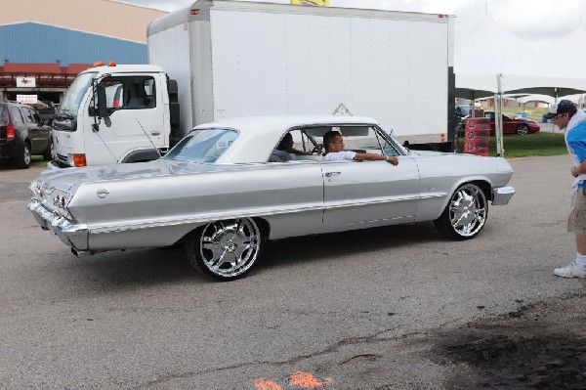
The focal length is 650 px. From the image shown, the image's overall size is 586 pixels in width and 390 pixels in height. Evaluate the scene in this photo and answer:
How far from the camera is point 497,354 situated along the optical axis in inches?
154

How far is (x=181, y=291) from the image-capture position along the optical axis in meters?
5.49

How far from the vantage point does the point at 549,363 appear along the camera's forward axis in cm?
375

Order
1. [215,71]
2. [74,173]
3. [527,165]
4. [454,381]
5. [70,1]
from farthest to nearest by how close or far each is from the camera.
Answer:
[70,1], [527,165], [215,71], [74,173], [454,381]

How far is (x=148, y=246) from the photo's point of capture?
5.45m

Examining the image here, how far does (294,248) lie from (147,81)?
440 cm

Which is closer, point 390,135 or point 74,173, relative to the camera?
point 74,173

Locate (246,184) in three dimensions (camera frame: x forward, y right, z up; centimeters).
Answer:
(573, -41, 9)

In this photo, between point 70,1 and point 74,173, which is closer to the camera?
point 74,173

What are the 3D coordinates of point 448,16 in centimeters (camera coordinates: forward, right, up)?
(1270, 305, 350)

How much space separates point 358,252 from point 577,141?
8.02ft

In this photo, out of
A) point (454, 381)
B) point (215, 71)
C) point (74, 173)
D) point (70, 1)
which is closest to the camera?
point (454, 381)

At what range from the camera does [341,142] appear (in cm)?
658

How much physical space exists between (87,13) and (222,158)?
51.4 m

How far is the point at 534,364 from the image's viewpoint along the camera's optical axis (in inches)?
147

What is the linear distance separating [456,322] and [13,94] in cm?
4550

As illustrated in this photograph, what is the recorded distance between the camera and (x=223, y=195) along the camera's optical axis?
5.61 meters

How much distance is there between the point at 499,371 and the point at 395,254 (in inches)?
122

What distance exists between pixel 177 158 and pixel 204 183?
1.08 metres

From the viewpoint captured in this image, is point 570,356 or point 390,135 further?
point 390,135

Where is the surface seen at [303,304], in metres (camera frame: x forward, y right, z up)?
(5.08, 0.08, -0.86)

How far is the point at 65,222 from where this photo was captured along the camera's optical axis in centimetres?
518

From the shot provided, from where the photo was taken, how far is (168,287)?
5.62m
